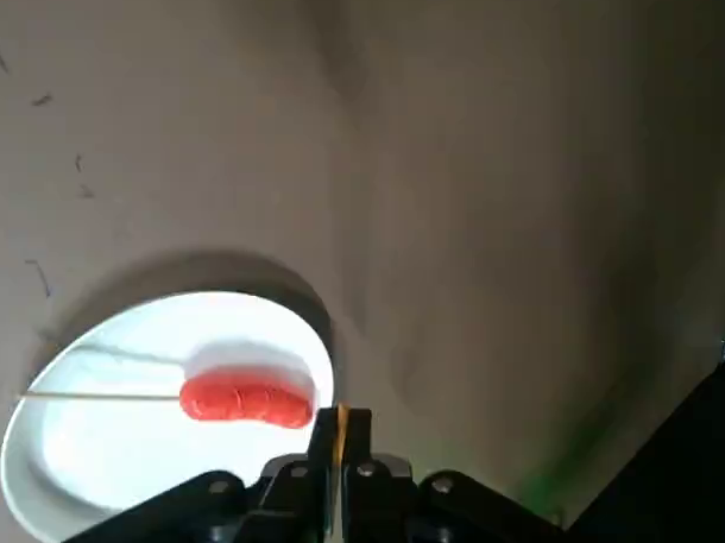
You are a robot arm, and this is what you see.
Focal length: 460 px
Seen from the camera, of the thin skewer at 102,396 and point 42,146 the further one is the thin skewer at 102,396.
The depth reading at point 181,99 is 0.22m.
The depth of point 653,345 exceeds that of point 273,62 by 0.39m.
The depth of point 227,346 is 0.28m.
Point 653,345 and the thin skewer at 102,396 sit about 0.66m from each other.
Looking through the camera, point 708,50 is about 0.42m away.
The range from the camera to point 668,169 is 0.47m.
